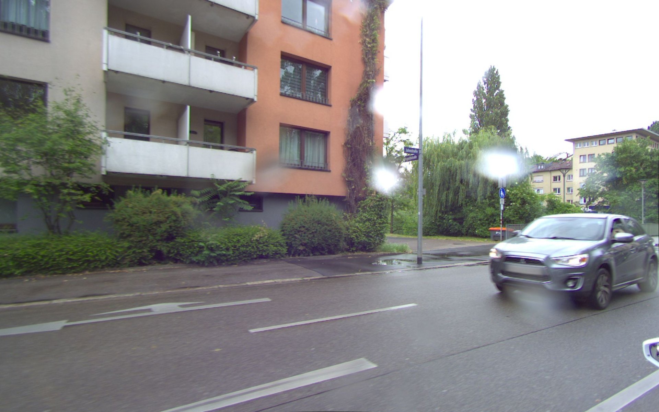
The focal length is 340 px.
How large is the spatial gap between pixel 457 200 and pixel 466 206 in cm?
75

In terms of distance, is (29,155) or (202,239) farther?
(202,239)

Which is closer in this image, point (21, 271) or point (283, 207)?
point (21, 271)

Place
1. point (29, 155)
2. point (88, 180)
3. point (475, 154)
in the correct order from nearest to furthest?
point (29, 155)
point (88, 180)
point (475, 154)

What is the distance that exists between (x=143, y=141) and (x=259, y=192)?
4573 millimetres

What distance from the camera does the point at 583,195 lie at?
70203 millimetres

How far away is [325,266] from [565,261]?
7.76 meters

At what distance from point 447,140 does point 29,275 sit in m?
24.7

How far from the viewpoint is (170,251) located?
975cm

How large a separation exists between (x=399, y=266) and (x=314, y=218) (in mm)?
3460

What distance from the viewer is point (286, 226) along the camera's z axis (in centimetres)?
1175

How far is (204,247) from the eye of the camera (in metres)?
9.96

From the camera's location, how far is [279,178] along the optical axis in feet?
43.5

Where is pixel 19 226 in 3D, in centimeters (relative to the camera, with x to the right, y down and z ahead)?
(-868, 47, 940)

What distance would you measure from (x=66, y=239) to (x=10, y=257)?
1084mm

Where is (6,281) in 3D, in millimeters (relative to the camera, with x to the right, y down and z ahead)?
(-7289, 1564, 7551)

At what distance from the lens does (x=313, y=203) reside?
1254cm

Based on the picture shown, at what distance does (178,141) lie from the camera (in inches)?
471

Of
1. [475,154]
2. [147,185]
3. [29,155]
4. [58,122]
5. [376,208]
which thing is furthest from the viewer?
[475,154]

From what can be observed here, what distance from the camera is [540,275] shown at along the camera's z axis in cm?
610

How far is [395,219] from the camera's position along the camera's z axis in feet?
115

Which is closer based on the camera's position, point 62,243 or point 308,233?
point 62,243

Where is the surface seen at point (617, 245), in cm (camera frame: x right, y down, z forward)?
(514, 65, 609)
